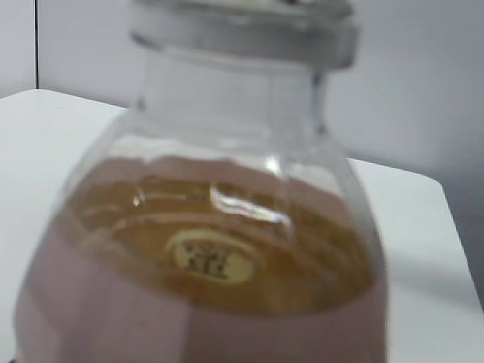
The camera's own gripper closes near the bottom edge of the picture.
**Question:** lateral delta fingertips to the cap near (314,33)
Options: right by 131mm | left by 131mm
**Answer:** right by 131mm

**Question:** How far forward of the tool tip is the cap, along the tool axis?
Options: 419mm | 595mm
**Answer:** 419mm

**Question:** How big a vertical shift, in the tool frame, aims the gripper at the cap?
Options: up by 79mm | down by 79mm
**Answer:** up by 79mm

